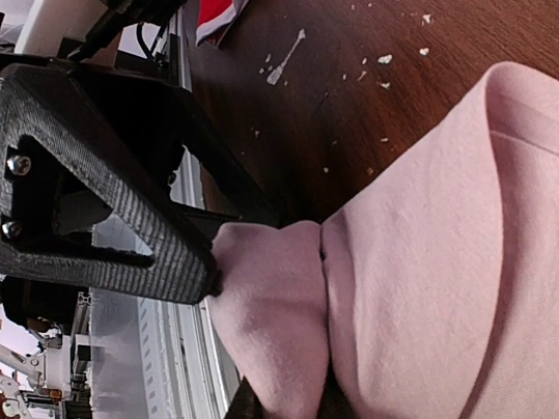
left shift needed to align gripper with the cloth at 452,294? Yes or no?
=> No.
